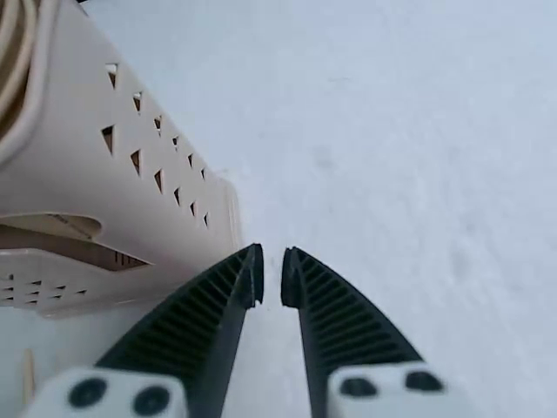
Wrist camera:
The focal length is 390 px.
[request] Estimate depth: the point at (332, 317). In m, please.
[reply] The depth is 0.102 m.
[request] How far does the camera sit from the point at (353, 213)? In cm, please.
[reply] Around 24.2 cm.
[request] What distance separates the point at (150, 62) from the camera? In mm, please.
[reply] The camera is 347 mm from the point at (150, 62).
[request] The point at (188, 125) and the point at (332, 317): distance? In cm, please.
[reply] Looks like 24.1 cm.
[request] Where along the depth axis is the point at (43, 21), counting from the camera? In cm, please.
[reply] It's 11.6 cm away.
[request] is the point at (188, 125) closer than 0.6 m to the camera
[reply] Yes
